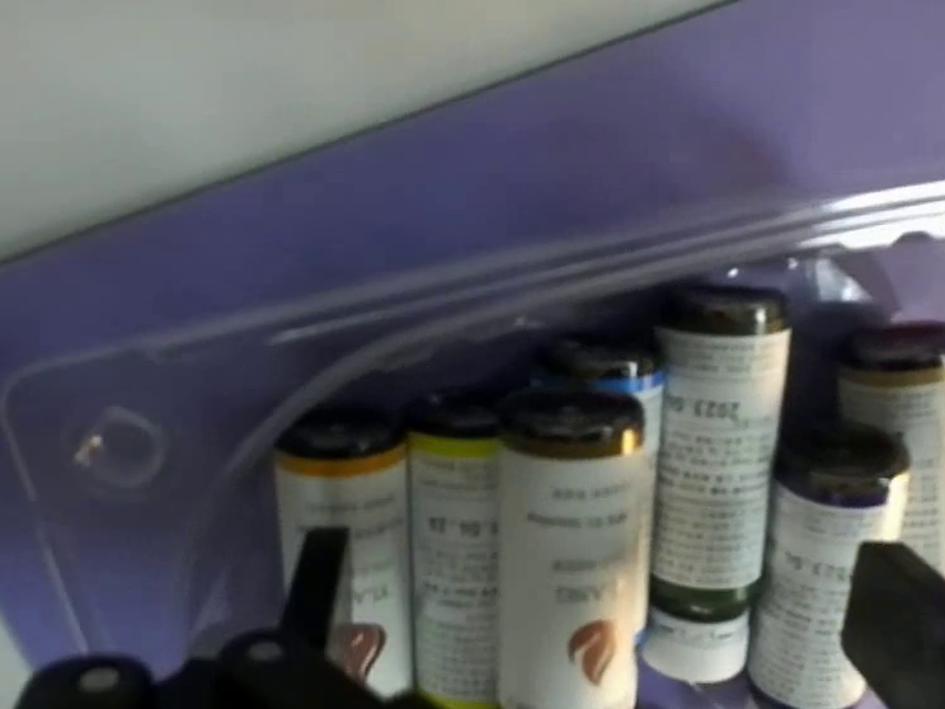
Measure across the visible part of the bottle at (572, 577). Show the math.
Actual span ≈ 2.6 cm
Endpoints: (500, 577), (644, 578)
Span in the image = √((644 - 500)² + (578 - 577)²) = 144 px
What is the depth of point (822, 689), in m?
0.192
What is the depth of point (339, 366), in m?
0.183
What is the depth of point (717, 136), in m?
0.180
